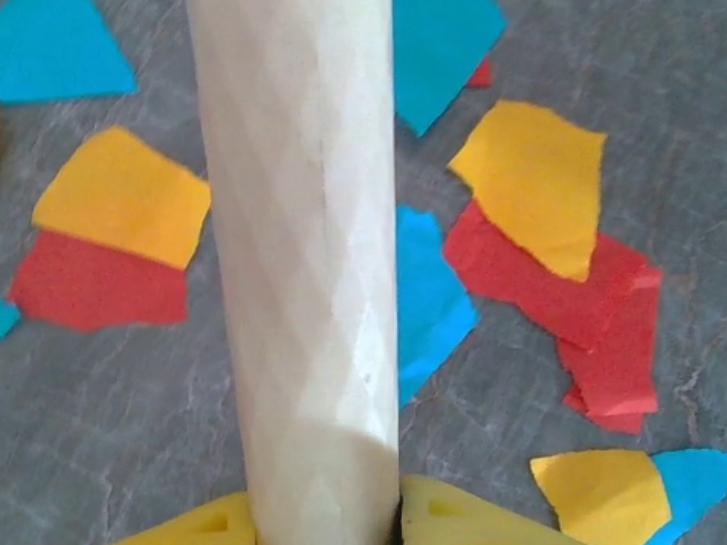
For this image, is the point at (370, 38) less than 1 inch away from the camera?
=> no
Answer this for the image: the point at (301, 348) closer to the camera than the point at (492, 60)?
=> yes
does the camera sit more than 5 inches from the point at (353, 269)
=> no
